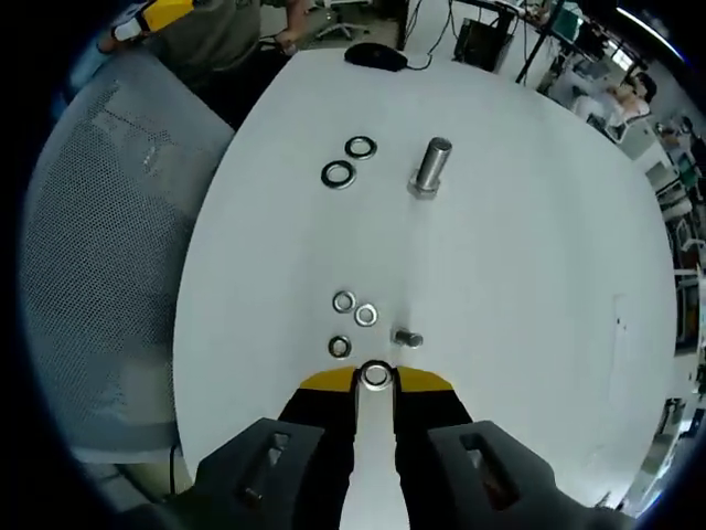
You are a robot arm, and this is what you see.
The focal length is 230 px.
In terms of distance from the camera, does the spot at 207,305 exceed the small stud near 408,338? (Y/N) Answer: Y
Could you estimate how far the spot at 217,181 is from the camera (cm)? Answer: Maybe 22.5 cm.
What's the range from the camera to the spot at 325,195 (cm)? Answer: Roughly 21.9 cm.
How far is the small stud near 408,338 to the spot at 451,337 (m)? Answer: roughly 0.072 m
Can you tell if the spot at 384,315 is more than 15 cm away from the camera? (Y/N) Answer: Y
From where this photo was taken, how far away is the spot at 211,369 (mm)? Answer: Approximately 173 mm.
